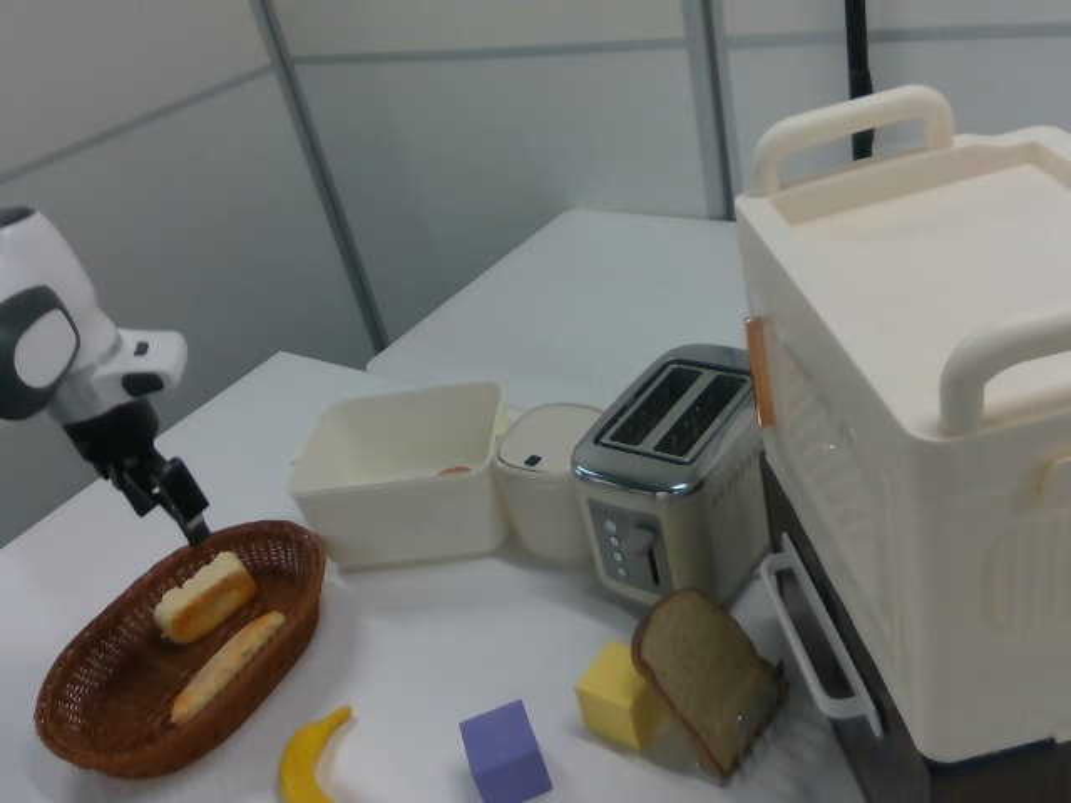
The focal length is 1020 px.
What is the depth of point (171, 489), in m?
0.922
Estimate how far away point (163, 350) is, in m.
0.894
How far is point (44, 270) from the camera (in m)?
0.808
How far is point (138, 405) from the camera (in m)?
0.916
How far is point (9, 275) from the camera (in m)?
0.781
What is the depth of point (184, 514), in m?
0.936
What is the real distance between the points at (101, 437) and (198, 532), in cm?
13.4
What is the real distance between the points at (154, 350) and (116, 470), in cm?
14.3
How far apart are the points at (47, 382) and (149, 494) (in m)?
0.193
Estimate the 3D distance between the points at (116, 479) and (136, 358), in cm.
16.2
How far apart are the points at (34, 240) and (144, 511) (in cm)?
33.7
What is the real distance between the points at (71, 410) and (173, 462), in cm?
9.8
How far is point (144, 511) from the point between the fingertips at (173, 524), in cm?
4.3
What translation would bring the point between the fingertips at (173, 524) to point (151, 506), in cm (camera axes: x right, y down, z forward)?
-3.1, -1.6, 2.6
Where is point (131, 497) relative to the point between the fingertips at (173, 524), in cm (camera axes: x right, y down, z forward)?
-4.4, -2.6, 0.5
